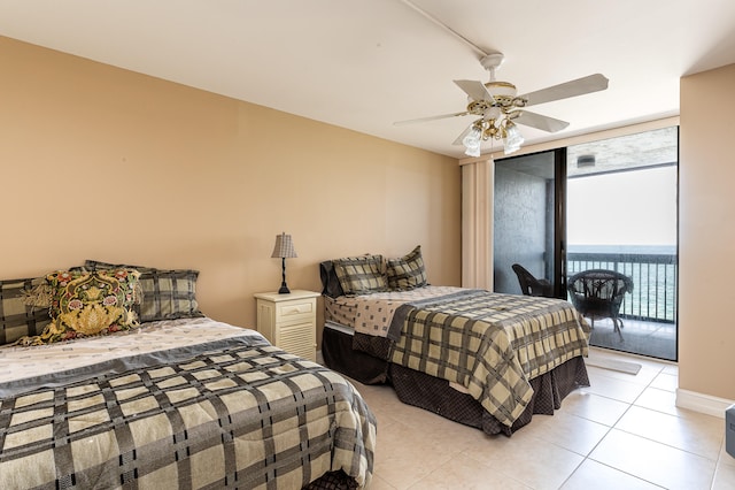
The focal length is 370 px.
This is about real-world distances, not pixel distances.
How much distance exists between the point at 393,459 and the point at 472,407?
669 mm

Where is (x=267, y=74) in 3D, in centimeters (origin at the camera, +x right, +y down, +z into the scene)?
(-74, -126, 275)

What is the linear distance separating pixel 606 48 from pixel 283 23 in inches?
79.4

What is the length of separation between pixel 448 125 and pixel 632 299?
2.79 m

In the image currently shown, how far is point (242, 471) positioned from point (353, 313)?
83.9 inches

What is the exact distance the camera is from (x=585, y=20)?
6.75ft

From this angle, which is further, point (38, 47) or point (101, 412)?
point (38, 47)

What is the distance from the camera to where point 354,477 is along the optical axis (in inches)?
63.2

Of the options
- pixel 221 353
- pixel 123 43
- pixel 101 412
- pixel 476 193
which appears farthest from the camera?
pixel 476 193

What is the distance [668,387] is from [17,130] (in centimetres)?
518

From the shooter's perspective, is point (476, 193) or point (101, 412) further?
point (476, 193)

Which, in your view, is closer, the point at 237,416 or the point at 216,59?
the point at 237,416

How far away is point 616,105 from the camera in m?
3.33

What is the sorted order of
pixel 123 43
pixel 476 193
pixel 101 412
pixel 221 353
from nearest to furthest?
pixel 101 412 < pixel 221 353 < pixel 123 43 < pixel 476 193

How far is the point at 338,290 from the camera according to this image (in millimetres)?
3729

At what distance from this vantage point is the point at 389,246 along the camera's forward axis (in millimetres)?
4562

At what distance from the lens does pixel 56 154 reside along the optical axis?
7.97 feet

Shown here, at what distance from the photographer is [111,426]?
3.87 feet

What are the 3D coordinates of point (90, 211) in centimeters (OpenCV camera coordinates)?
(-190, -23, 255)

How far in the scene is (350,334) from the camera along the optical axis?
346 cm

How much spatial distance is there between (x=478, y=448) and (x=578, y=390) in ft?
4.55

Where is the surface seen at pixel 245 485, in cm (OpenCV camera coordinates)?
(-43, 85, 132)

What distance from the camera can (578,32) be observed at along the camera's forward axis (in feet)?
7.17
